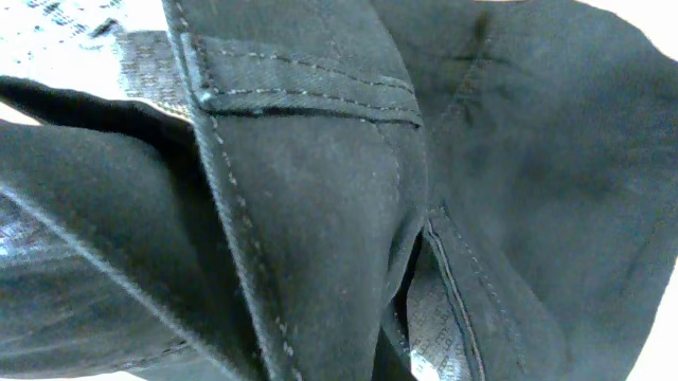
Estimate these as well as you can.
(1) In this image, is the surface at (x=629, y=51) over 0.09 m away from the camera? (Y/N)
Solution: Y
(2) the depth at the surface at (x=503, y=132)? Tell me briefly.
Solution: Close to 0.21 m.
(3) For this image, determine the depth of the surface at (x=559, y=126). Answer in a sentence.
Solution: The camera is 0.21 m from the surface at (x=559, y=126).
(4) What depth would a depth sensor at the camera report for the surface at (x=589, y=87)? Tell me briefly.
Solution: Roughly 0.21 m.
